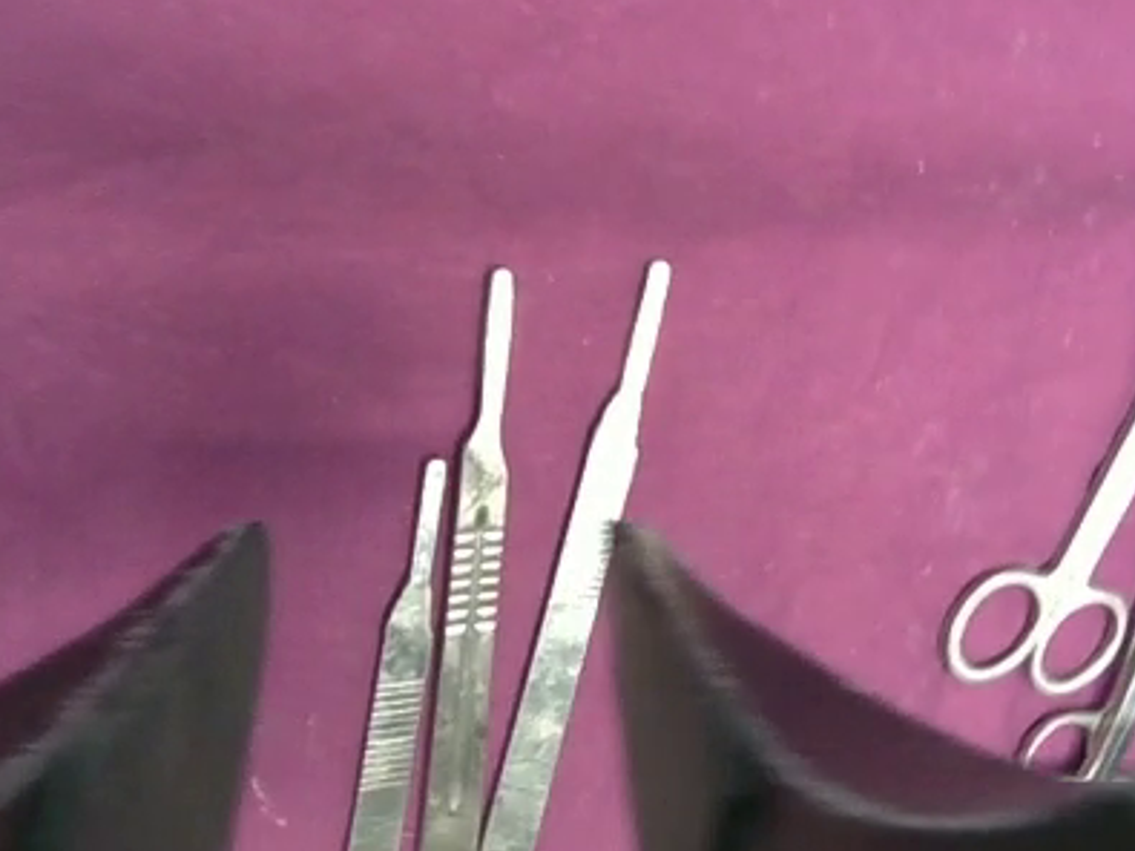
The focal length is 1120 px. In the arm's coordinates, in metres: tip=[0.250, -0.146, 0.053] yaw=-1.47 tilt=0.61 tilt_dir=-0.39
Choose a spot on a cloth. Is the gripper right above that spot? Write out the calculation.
Cloth: at (84, 50)
Where the gripper would land: (372, 431)
Error right in the picture ≈ -0.038 m
Error up in the picture ≈ 0.061 m
Picture right, in the arm's axes = (cos(yaw), sin(yaw)) = (cos(-1.47), sin(-1.47)) = (0.101, -0.995)
Picture up, in the arm's axes = (-sin(yaw), cos(yaw)) = (0.995, 0.101)
Move = error right × picture right + error up × picture up = -0.038 × (0.101, -0.995) + 0.061 × (0.995, 0.101) = (0.057, 0.044) m
New position = tip + move = (0.250, -0.146) + (0.057, 0.044) = (0.307, -0.102) m
Length of the move = √(0.057² + 0.044²) = 0.072 m
Lined up (within 0.02 m)? 0.072 ≥ 0.02, so no
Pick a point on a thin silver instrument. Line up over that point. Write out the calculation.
Thin silver instrument: at (550, 691)
Where the gripper would land: (372, 431)
Error right in the picture ≈ 0.033 m
Error up in the picture ≈ -0.057 m
Picture right, in the arm's axes = (cos(yaw), sin(yaw)) = (cos(-1.47), sin(-1.47)) = (0.101, -0.995)
Picture up, in the arm's axes = (-sin(yaw), cos(yaw)) = (0.995, 0.101)
Move = error right × picture right + error up × picture up = 0.033 × (0.101, -0.995) + (-0.057) × (0.995, 0.101) = (-0.053, -0.039) m
New position = tip + move = (0.250, -0.146) + (-0.053, -0.039) = (0.197, -0.185) m
Length of the move = √((-0.053)² + (-0.039)²) = 0.066 m
Lined up to begin with (within 0.02 m)? 0.066 ≥ 0.02, so no
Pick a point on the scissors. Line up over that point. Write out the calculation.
Scissors: at (1061, 590)
Where the gripper would land: (372, 431)
Error right in the picture ≈ 0.155 m
Error up in the picture ≈ -0.057 m
Picture right, in the arm's axes = (cos(yaw), sin(yaw)) = (cos(-1.47), sin(-1.47)) = (0.101, -0.995)
Picture up, in the arm's axes = (-sin(yaw), cos(yaw)) = (0.995, 0.101)
Move = error right × picture right + error up × picture up = 0.155 × (0.101, -0.995) + (-0.057) × (0.995, 0.101) = (-0.041, -0.160) m
New position = tip + move = (0.250, -0.146) + (-0.041, -0.160) = (0.209, -0.306) m
Length of the move = √((-0.041)² + (-0.160)²) = 0.165 m
Lined up to begin with (within 0.02 m)? 0.165 ≥ 0.02, so no
